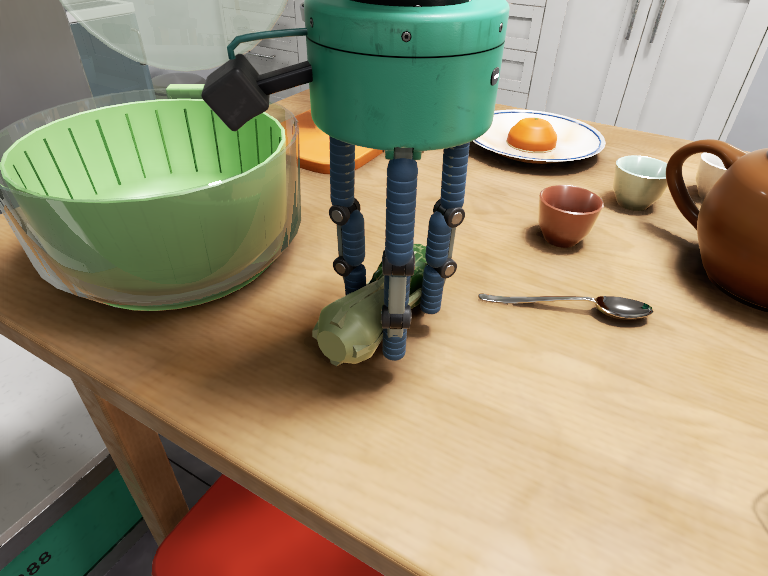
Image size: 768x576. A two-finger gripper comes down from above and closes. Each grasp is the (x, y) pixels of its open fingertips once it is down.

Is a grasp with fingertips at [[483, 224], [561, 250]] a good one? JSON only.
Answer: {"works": false, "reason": "slips"}

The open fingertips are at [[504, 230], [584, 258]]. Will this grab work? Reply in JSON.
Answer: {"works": false, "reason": "slips"}

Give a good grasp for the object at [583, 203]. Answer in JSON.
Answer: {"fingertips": [[523, 217], [606, 235]]}

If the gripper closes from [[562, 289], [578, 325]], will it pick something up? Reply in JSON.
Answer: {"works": true}

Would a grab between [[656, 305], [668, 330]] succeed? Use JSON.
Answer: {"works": false, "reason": "misses"}

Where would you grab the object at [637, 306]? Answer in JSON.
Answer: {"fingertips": [[571, 291], [590, 330]]}

